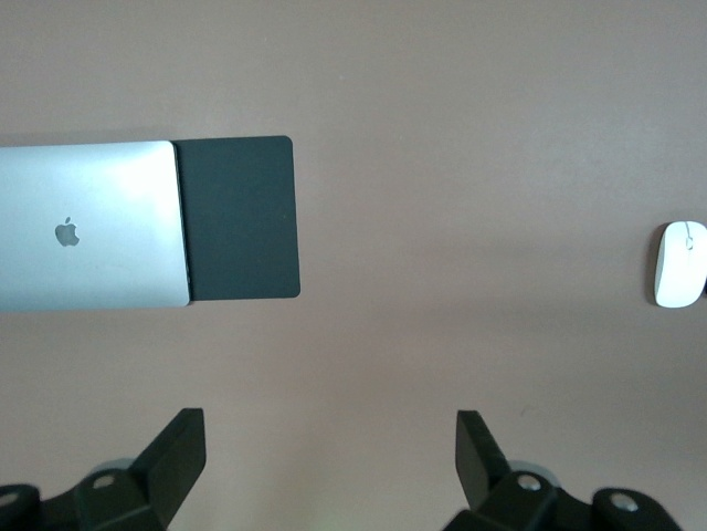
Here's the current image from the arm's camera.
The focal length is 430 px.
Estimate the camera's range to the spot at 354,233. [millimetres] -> 557 mm
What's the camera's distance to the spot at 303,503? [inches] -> 24.6 in
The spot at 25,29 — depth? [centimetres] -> 51.9 cm
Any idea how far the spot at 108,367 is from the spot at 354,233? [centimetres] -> 38.9 cm
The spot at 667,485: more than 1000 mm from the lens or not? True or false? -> false
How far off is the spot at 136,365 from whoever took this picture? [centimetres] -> 59.1 cm
